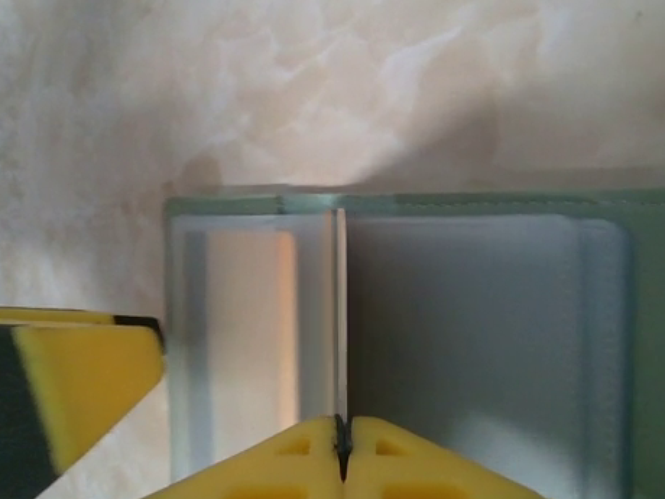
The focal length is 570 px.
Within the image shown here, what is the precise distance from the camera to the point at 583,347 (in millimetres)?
99

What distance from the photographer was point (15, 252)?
34.9 cm

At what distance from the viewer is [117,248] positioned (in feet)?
0.788

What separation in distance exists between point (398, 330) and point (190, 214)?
97mm

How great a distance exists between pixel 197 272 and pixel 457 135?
4.25 inches

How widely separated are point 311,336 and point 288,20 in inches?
3.32

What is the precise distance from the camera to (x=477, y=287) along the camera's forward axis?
0.114 meters

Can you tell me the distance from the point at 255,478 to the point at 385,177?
77mm

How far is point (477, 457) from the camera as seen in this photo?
11.3cm

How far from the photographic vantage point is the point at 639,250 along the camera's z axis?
0.300ft

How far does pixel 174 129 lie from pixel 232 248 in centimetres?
5.5

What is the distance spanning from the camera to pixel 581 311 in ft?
0.326

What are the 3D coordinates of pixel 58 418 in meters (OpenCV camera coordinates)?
(-0.063, 0.039, 0.132)

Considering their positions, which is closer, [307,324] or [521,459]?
[521,459]

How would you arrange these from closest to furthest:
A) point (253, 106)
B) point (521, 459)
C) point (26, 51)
point (521, 459), point (253, 106), point (26, 51)

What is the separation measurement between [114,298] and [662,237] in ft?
0.702

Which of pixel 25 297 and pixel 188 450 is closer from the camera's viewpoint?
pixel 188 450

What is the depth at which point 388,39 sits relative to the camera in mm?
127

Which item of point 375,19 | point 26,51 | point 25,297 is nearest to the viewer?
point 375,19

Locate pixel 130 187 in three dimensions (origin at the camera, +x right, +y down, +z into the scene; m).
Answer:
(-0.081, -0.025, 0.228)

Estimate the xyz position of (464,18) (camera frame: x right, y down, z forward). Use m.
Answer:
(0.027, -0.047, 0.112)

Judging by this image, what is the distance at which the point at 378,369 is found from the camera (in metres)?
0.131

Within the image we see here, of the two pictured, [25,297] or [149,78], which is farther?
[25,297]
